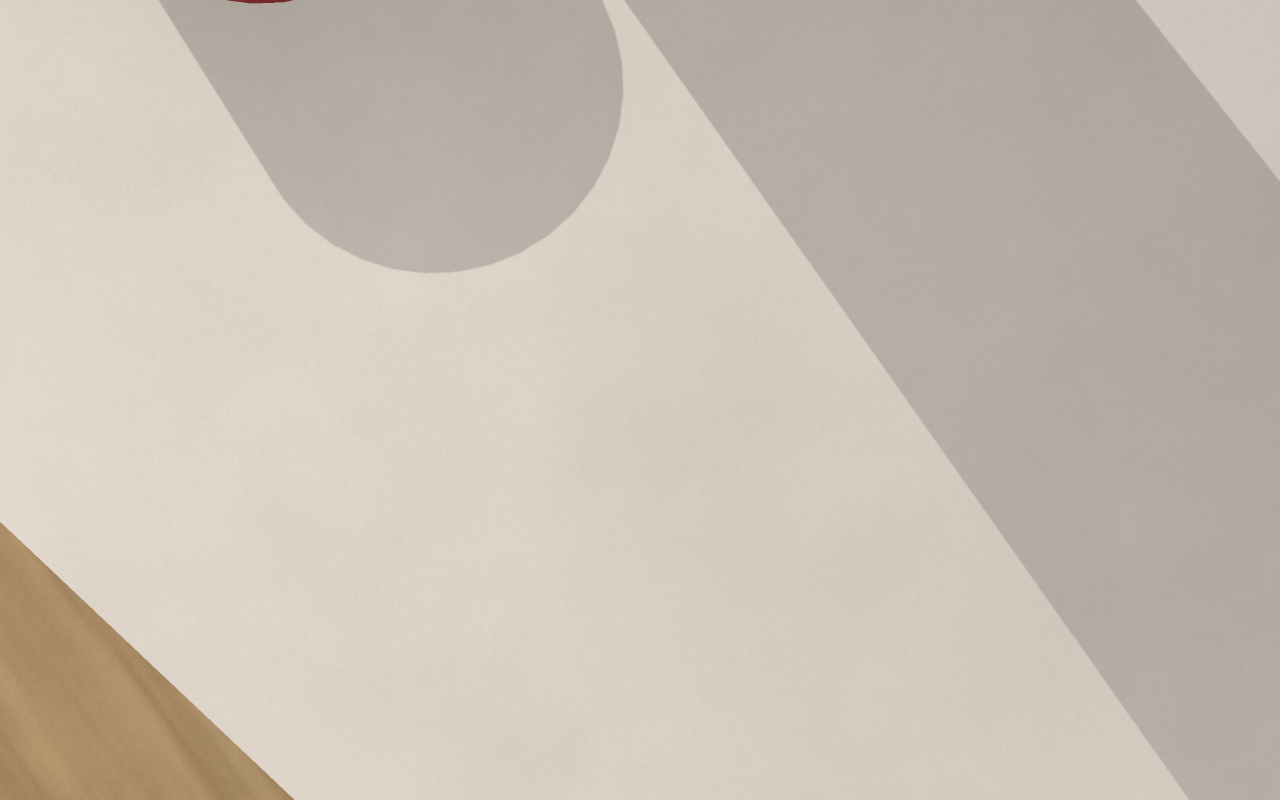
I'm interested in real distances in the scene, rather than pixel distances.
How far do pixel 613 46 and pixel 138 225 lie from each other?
0.08 meters

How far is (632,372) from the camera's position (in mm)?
654

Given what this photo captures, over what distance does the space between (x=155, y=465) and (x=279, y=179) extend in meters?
0.05

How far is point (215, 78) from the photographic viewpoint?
0.66 meters

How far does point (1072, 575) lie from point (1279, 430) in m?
0.04

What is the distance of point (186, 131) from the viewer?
65.8cm

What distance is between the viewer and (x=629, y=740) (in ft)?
2.12

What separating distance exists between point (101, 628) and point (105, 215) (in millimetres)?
265

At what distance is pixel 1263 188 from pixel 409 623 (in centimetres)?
15.7

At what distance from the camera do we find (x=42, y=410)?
653 millimetres

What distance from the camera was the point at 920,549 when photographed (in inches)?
25.63

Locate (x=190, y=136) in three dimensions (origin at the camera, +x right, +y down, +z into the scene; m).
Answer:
(-0.074, -0.043, 0.658)

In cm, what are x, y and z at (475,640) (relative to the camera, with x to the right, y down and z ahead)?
(-2.7, 3.9, 64.9)

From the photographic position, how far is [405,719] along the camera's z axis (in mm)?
648

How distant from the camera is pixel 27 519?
2.137 feet

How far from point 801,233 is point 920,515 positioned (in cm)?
5.0

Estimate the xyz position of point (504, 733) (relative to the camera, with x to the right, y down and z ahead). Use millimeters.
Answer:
(-22, 54, 648)

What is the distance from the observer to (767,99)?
2.160ft
